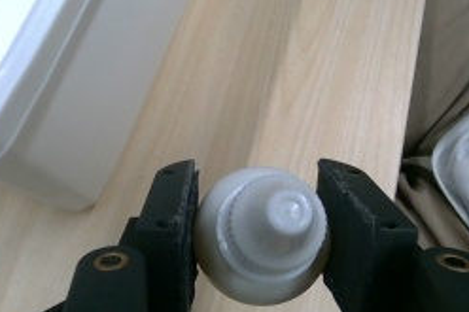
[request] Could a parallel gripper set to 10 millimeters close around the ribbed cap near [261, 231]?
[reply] no
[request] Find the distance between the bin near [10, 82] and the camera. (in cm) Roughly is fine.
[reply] 11
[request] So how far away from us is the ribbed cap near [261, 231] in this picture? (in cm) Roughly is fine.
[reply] 8
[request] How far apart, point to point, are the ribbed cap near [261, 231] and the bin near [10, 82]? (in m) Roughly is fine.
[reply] 0.08
